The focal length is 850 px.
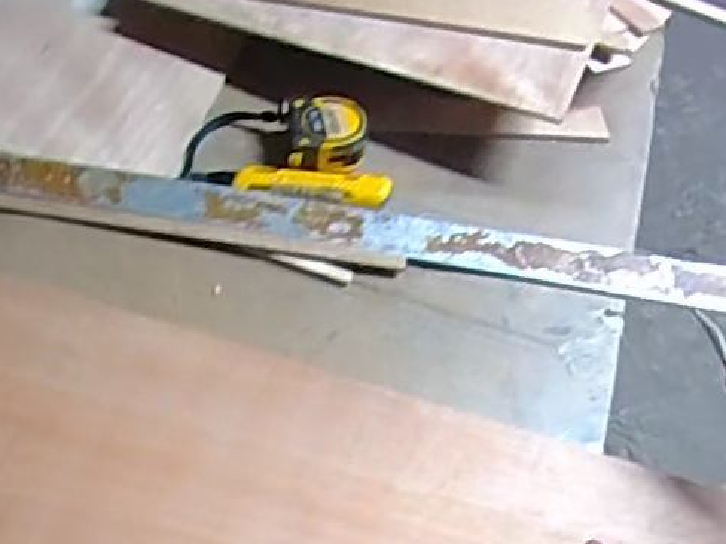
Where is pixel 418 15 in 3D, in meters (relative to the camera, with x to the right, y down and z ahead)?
(0.046, -0.224, 0.774)

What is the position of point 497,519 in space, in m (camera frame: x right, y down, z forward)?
(0.083, 0.156, 0.545)

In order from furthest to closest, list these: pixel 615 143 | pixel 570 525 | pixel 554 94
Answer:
pixel 615 143, pixel 554 94, pixel 570 525

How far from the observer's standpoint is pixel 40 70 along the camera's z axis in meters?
0.73

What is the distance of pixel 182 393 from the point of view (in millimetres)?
558

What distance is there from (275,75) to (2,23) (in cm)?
26.8

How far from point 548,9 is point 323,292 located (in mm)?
365

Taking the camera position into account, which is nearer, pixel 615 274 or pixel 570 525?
pixel 570 525

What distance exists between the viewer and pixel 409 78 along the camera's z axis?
0.75 meters

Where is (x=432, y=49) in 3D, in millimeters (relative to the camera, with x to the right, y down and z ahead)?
(57, -192, 762)

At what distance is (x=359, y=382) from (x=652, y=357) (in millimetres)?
1103

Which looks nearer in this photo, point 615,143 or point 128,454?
point 128,454

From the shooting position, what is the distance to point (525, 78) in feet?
2.44

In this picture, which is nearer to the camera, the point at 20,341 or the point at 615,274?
the point at 20,341

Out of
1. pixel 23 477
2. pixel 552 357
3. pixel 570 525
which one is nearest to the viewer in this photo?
pixel 23 477

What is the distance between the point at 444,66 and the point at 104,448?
1.434ft

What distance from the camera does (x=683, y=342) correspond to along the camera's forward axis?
1602 millimetres

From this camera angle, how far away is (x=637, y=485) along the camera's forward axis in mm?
579

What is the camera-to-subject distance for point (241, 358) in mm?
589

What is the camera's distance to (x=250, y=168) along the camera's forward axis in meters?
0.69

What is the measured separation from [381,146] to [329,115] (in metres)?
0.06

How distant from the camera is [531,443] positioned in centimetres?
58.6
